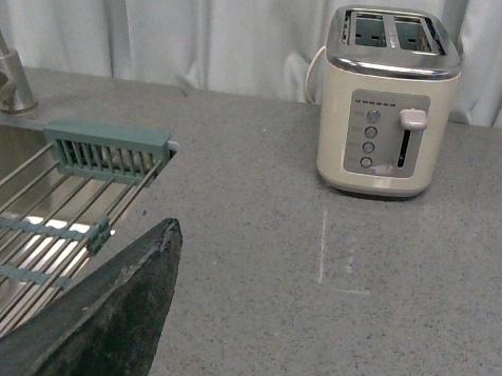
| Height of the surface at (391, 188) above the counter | 1.1 in |
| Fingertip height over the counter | 10.6 in |
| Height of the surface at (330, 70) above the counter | 6.6 in |
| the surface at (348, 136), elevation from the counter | 3.9 in |
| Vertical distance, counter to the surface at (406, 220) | 0.0 in |
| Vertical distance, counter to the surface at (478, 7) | 8.0 in |
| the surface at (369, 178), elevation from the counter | 1.7 in |
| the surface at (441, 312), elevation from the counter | 0.0 in |
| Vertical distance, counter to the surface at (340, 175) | 1.6 in |
